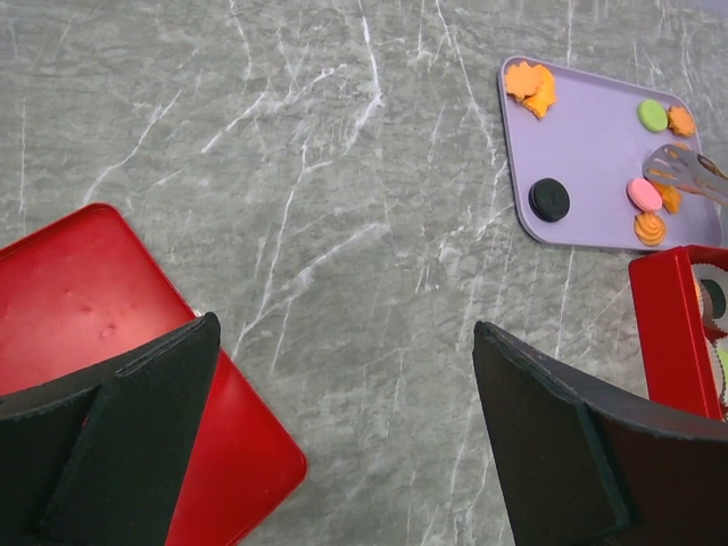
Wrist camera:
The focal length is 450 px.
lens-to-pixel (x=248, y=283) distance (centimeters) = 34.6
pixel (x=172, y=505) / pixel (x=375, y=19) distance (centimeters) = 47.2
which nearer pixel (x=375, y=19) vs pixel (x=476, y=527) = pixel (x=476, y=527)
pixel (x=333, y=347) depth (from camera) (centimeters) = 35.7
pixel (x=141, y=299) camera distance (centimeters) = 31.5
